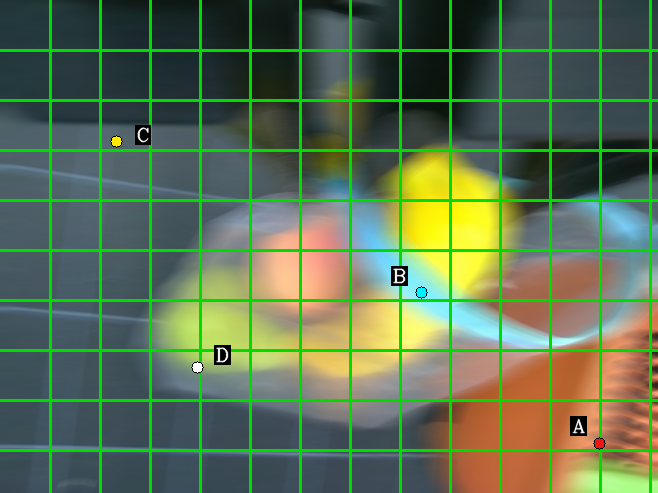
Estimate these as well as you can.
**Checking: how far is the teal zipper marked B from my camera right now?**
12.7 cm

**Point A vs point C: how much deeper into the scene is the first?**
8.6 cm

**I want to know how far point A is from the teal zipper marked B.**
41.8 cm

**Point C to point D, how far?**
19.5 cm

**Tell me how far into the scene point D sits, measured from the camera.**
33.4 cm

